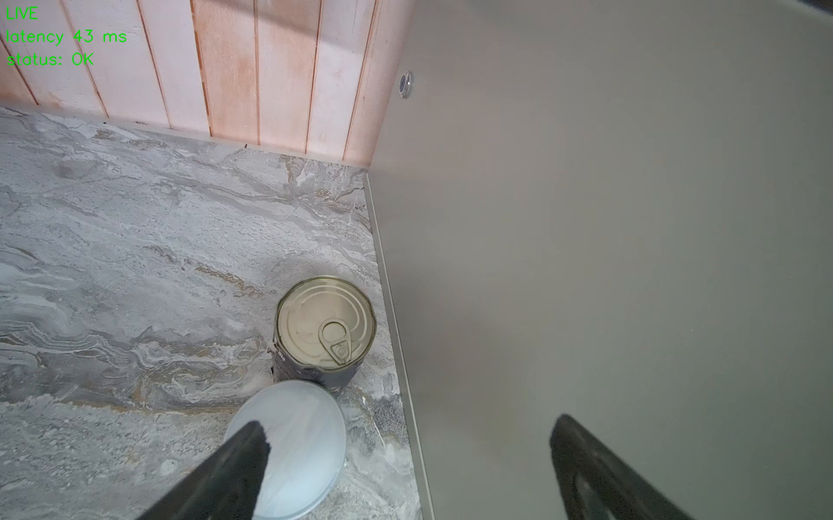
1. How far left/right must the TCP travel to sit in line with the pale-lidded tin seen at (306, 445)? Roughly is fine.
Left 64 mm.
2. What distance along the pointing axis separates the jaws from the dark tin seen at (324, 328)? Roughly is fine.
Roughly 113 mm.
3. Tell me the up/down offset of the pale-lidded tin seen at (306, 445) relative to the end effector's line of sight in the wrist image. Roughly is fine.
Down 92 mm.
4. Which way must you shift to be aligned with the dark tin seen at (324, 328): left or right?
Left.
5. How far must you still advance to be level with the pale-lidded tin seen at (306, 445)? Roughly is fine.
Roughly 60 mm.
